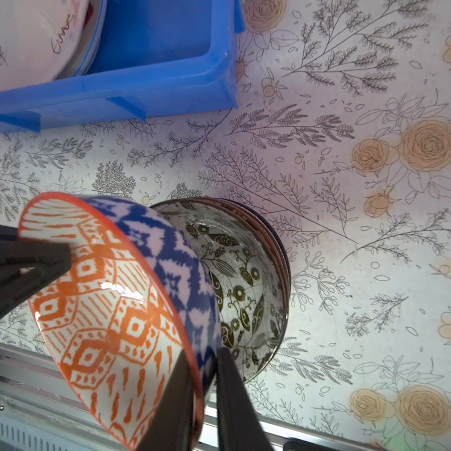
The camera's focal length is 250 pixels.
sideways move needed to align with the cream floral plate at pixel (21, 36)? I need it in m.
Answer:
left 0.204
Up or down in my own frame, to aim at the cream floral plate at pixel (21, 36)?
Answer:
up
How far does the hand need to go straight ahead to be even with the cream floral plate at pixel (21, 36)? I need it in m.
Answer:
0.286
